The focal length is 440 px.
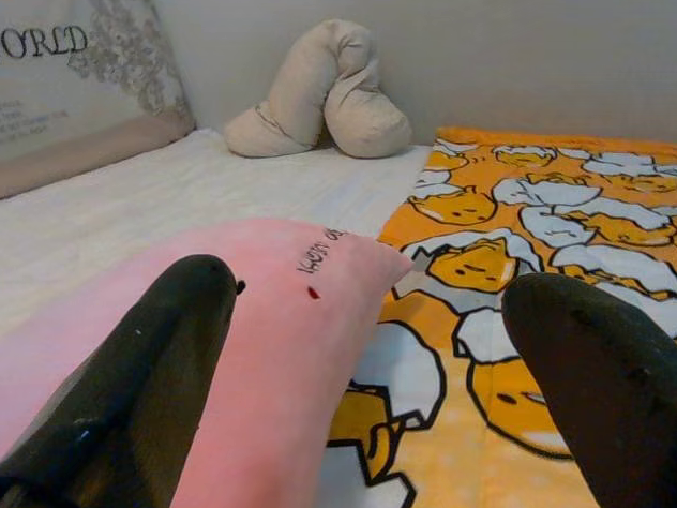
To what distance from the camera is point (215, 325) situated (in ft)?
0.301

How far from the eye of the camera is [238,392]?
194 millimetres

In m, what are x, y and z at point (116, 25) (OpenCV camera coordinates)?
(-0.559, -0.575, 1.086)

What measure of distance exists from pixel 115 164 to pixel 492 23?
918mm

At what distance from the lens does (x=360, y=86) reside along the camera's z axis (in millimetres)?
962

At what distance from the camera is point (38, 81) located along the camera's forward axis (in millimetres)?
925

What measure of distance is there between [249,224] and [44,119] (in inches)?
34.08

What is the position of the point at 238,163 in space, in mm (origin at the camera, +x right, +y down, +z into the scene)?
(-229, -206, 990)

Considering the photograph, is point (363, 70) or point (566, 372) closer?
point (566, 372)

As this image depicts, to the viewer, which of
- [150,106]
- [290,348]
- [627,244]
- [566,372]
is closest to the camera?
[566,372]

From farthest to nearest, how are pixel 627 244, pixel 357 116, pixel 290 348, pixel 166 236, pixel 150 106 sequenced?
pixel 150 106 > pixel 357 116 > pixel 166 236 > pixel 627 244 > pixel 290 348

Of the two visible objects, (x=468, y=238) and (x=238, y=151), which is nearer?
(x=468, y=238)

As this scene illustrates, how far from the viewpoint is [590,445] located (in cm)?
7.8

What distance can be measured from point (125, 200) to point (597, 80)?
3.211 ft

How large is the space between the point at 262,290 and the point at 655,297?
1.359 feet

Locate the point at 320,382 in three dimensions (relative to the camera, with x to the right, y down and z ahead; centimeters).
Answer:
(-1.0, 6.8, 23.3)

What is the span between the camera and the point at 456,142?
100.3 cm

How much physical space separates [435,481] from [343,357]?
10.2 cm

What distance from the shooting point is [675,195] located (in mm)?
679

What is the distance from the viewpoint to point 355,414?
0.333 meters

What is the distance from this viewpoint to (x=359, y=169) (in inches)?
35.34

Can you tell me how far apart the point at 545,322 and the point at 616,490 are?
0.030 meters

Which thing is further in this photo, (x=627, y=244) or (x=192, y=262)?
(x=627, y=244)
